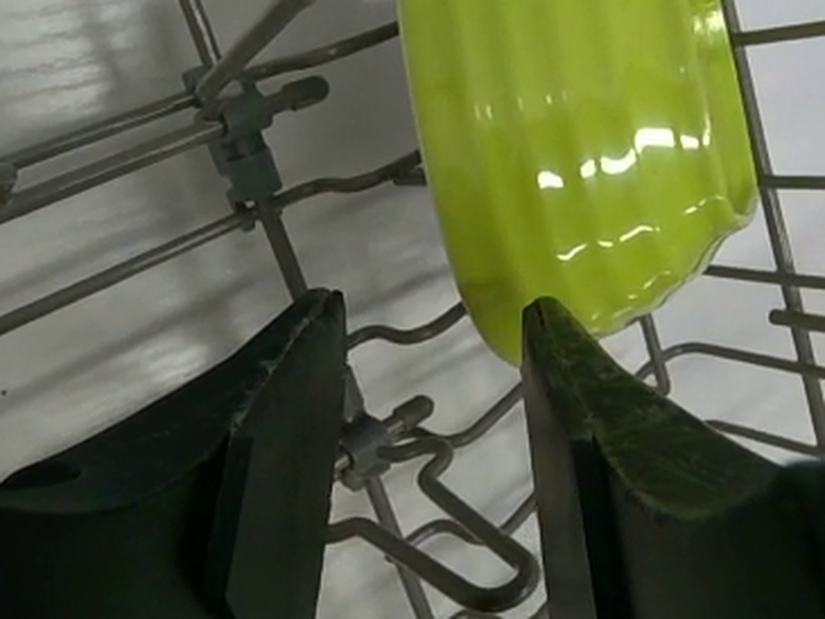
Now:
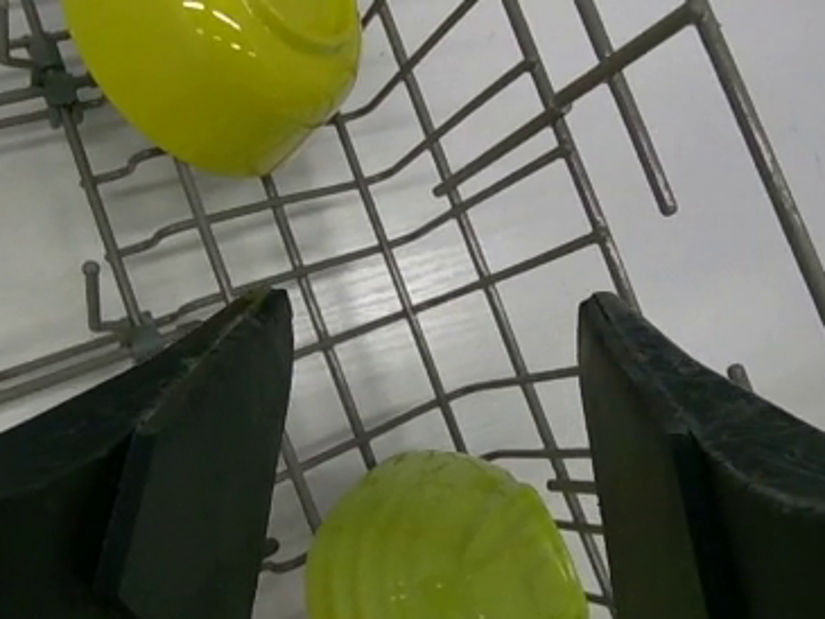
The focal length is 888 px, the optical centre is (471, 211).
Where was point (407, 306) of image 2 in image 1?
hidden
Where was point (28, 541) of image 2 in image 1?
on the gripper
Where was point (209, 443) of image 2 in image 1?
on the gripper
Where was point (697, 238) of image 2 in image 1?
out of view
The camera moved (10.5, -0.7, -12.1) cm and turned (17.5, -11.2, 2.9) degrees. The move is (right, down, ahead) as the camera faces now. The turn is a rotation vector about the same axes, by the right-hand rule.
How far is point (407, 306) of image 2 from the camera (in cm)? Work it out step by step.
Same point in image 1: hidden, so can't triangulate
Estimated depth ~ 38.6 cm
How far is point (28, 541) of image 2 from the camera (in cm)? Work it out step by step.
Same point in image 1: it moves with the camera, so can't triangulate
Estimated depth ~ 6.2 cm
